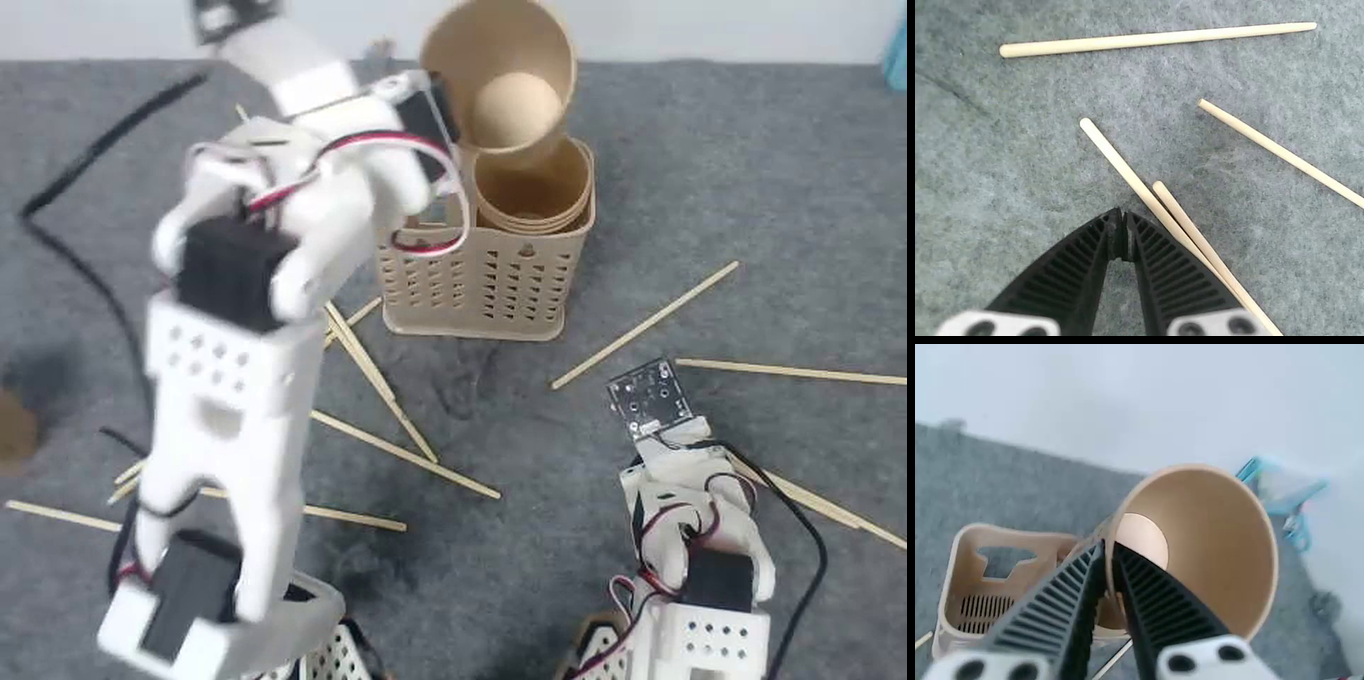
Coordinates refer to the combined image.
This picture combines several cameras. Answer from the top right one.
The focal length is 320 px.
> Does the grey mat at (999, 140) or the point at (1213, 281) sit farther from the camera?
The grey mat at (999, 140), it's more distant.
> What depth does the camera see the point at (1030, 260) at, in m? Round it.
The camera is 0.14 m from the point at (1030, 260).
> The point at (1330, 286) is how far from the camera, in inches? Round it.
7 in, roughly.
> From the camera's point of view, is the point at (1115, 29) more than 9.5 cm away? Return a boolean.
true
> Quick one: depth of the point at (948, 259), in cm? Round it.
That's 12 cm.
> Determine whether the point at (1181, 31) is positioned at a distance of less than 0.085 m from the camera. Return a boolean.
false
